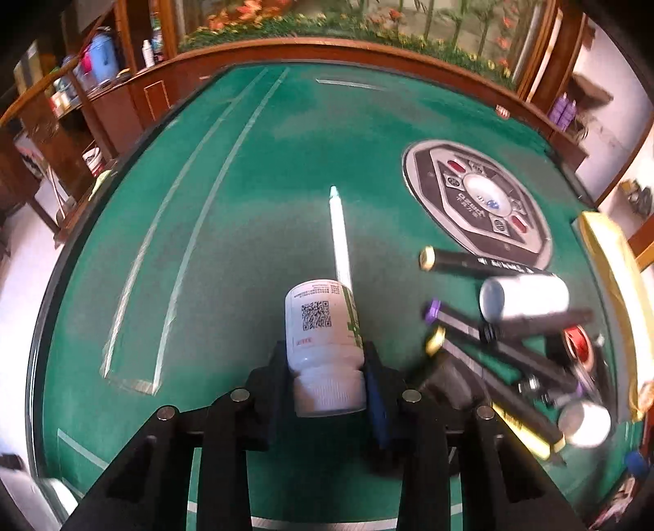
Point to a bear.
no bear in this image
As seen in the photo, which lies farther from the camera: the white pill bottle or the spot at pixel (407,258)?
the spot at pixel (407,258)
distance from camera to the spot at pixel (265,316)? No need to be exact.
14 centimeters
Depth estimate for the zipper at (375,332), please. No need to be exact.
can't see any zipper
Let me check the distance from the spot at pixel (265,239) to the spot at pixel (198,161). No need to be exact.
13 centimeters
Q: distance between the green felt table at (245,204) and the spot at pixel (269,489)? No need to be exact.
19 centimeters
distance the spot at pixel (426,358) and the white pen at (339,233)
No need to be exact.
10 centimeters
